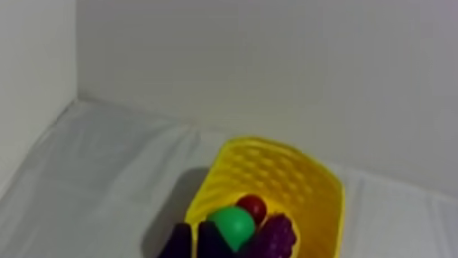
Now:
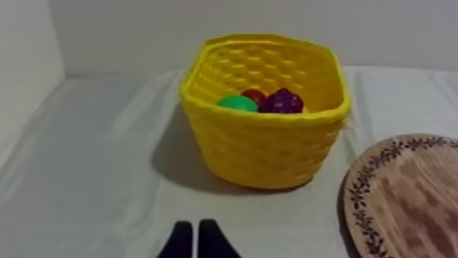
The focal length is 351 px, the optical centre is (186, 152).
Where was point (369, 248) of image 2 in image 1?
out of view
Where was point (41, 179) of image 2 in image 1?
[38, 227]
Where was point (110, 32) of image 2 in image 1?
[132, 67]
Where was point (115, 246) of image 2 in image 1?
out of view
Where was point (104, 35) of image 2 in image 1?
[125, 68]
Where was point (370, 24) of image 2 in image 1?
[390, 138]
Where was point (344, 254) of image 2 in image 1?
out of view
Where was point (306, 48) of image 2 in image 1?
[320, 169]
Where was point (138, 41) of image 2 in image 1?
[159, 84]
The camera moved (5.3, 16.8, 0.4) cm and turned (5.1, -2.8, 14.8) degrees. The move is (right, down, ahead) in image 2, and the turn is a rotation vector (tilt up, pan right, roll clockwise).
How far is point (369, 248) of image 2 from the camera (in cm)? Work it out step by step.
Match in image 1: out of view, so can't triangulate
Estimated depth ≈ 29.8 cm
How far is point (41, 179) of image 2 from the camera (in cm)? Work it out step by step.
Match in image 1: (38, 227)
Lens distortion: too large to triangulate
Estimated depth ≈ 47.8 cm
